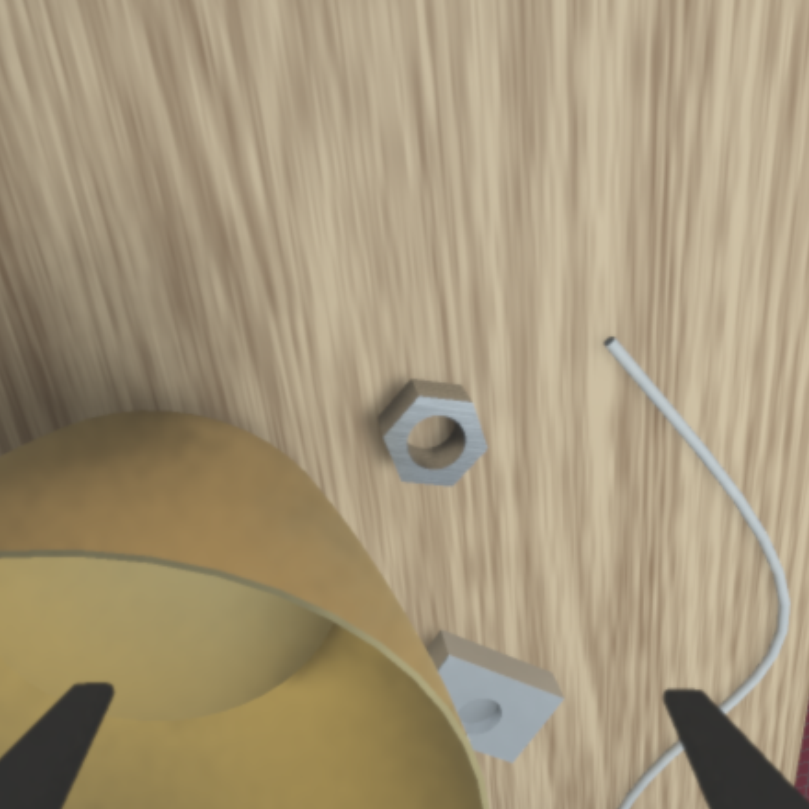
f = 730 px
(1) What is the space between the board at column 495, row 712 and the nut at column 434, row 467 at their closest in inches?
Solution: 4 inches
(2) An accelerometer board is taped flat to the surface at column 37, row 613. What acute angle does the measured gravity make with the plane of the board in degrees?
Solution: 90 deg
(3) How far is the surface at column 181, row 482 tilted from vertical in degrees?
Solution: 11 deg
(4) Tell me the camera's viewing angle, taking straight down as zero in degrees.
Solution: 24 deg
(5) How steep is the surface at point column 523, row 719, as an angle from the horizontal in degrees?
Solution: 0 deg
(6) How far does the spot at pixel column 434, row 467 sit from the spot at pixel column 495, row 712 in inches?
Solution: 6 inches
